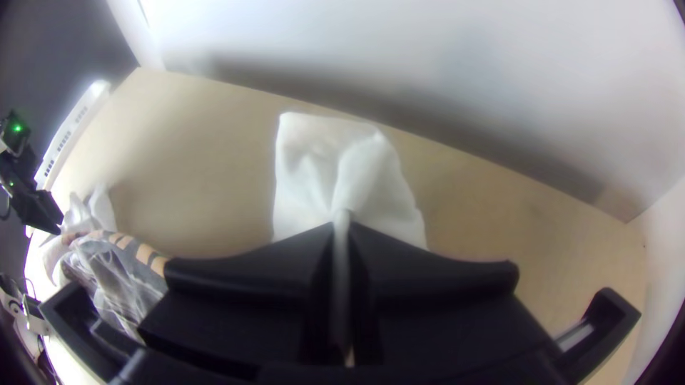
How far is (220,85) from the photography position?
34.6 centimetres

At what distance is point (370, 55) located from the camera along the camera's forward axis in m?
0.413

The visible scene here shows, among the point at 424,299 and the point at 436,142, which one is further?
the point at 436,142

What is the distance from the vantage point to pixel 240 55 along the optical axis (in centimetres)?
57.3

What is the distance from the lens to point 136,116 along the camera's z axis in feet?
1.112

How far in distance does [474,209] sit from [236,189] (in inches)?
9.53

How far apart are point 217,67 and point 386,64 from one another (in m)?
0.558

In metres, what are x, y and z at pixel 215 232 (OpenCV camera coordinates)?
(-0.128, 0.069, 0.215)

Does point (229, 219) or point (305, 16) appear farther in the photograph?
point (305, 16)

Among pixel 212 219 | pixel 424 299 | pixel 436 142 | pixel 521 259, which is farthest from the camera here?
pixel 436 142

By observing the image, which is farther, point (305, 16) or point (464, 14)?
point (305, 16)

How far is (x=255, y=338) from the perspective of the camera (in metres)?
0.033

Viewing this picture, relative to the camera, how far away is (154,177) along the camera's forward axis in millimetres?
258

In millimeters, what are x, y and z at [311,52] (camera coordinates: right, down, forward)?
(-66, -229, 467)

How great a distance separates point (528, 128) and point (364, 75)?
0.333 m

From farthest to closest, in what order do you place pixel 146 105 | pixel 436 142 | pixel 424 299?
pixel 146 105, pixel 436 142, pixel 424 299

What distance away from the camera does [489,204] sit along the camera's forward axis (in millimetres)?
211

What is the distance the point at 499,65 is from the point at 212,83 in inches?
18.29

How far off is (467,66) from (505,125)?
13.8 cm

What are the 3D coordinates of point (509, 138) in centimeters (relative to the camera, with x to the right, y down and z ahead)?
(32.2, -4.8, 39.6)

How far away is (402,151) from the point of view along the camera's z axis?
253mm

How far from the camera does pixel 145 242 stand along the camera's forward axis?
0.206 metres

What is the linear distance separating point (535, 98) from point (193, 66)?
1011mm
